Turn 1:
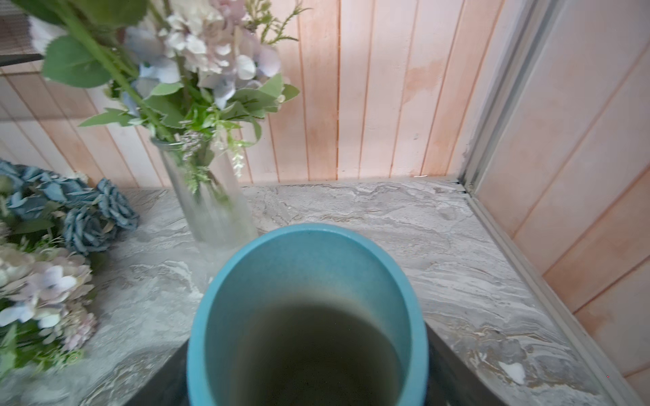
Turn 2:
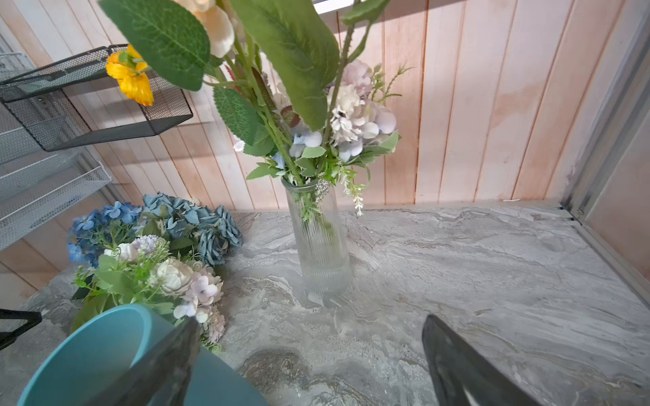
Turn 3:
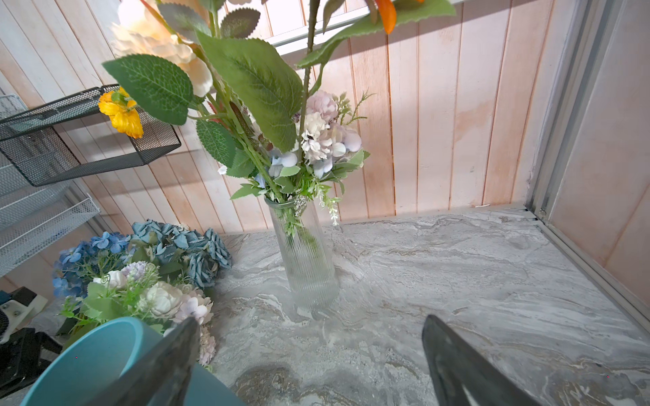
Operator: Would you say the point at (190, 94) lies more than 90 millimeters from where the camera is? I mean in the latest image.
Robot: Yes.
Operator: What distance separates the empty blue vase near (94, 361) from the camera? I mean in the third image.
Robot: The empty blue vase near (94, 361) sits about 169 millimeters away.
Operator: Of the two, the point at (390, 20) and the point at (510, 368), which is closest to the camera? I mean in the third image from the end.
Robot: The point at (510, 368) is nearer.
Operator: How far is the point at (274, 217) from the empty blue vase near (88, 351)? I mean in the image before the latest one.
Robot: Approximately 428 millimeters.
